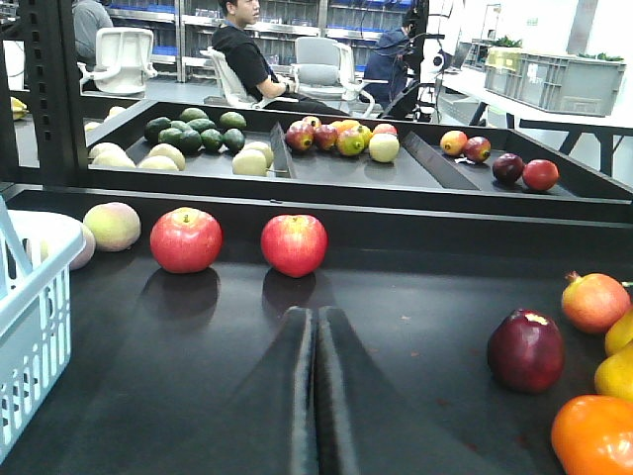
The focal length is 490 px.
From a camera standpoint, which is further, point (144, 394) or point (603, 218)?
point (603, 218)

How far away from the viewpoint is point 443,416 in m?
0.50

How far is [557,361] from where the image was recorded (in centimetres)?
51.0

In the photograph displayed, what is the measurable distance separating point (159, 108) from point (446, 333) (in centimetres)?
121.6

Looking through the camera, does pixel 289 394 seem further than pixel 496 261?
No

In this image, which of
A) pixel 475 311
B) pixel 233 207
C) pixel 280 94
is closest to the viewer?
pixel 475 311

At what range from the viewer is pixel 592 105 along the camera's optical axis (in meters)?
2.03

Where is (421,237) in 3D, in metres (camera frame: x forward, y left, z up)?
(0.853, -0.188, -0.027)

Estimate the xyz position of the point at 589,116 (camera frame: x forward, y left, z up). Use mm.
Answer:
(2045, -1147, 443)

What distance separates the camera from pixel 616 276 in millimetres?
832

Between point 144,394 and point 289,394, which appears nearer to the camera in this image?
point 289,394

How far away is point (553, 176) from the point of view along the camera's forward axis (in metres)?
1.17

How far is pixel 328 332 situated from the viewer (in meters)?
0.10

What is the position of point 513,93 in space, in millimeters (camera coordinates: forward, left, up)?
(2380, -967, 627)

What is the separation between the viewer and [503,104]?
88.68 inches

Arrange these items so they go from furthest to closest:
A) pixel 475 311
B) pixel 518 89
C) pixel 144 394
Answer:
pixel 518 89, pixel 475 311, pixel 144 394

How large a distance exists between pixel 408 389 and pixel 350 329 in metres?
0.46

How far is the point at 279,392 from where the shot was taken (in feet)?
0.26

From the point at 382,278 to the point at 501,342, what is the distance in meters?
0.26

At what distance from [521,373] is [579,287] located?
20.1cm

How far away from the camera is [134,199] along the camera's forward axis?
2.610 feet

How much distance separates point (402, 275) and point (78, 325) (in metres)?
0.46

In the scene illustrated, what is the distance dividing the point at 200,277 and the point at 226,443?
67.2 centimetres
